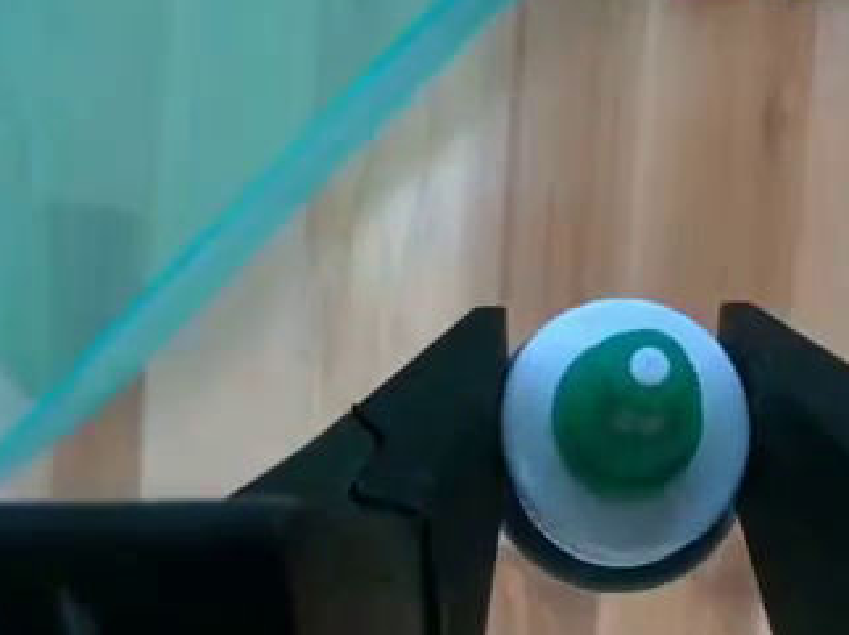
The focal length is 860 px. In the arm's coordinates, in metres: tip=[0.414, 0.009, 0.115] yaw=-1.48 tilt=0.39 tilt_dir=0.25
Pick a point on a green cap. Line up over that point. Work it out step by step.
Green cap: pixel (628, 391)
Spot straight below the gripper: (622, 348)
Error right in the image ~ 0.000 m
Error up in the image ~ 0.000 m
Image right, in the arm's axes = (cos(yaw), sin(yaw)) = (cos(-1.48), sin(-1.48)) = (0.091, -0.996)
Image up, in the arm's axes = (-sin(yaw), cos(yaw)) = (0.996, 0.091)
Move = error right * image right + error up * image up = 0.000 * (0.091, -0.996) + 0.000 * (0.996, 0.091) = (0.000, 0.000) m
Goal = tip + move = (0.414, 0.009) + (0.000, 0.000) = (0.414, 0.009) m
Distance to move = sqrt(0.000**2 + 0.000**2) = 0.000 m
Lined up before moving (within 0.02 m)? 0.000 < 0.02, so yes
